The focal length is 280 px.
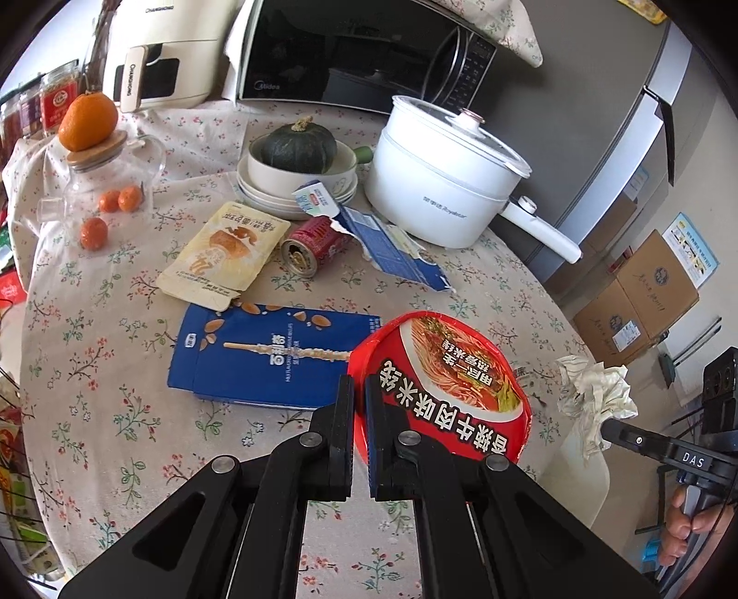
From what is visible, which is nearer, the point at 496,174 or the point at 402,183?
the point at 496,174

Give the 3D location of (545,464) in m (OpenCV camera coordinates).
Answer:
(0.215, 0.179, 0.241)

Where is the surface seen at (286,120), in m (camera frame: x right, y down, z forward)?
(-0.129, -0.328, 0.397)

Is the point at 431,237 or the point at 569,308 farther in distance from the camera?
the point at 569,308

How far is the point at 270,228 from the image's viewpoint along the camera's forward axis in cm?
30.0

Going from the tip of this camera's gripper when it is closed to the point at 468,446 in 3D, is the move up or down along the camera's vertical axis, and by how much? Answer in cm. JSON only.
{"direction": "down", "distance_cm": 3.5}

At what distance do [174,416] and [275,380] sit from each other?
0.092 metres

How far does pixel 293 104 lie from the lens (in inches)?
15.28

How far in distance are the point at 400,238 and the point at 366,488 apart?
0.979 ft

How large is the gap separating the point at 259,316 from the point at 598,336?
53.53 inches

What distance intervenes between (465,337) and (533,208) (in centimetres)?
37.4

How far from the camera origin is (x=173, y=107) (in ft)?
0.987

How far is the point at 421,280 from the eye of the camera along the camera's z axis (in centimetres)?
29.9

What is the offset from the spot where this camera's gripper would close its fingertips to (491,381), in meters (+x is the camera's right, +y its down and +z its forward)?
(0.079, 0.008, 0.024)

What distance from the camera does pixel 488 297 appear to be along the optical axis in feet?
1.264

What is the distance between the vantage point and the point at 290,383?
0.672 ft

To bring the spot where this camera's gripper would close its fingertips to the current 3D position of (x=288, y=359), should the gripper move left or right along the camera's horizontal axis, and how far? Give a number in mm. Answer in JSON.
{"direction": "left", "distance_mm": 57}

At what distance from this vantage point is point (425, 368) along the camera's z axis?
14.4 cm

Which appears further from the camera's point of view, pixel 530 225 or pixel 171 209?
pixel 530 225

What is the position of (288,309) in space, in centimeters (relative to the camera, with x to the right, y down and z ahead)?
(-6.4, -0.1, 24.3)

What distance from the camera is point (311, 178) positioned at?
0.974 feet

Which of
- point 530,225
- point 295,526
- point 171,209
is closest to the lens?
point 295,526

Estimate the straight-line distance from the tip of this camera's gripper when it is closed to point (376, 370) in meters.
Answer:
0.010

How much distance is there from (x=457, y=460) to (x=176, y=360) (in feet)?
0.660

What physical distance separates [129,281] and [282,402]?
0.705 feet

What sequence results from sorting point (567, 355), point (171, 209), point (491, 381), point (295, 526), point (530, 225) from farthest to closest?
1. point (530, 225)
2. point (567, 355)
3. point (171, 209)
4. point (491, 381)
5. point (295, 526)

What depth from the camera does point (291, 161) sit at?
0.302 meters
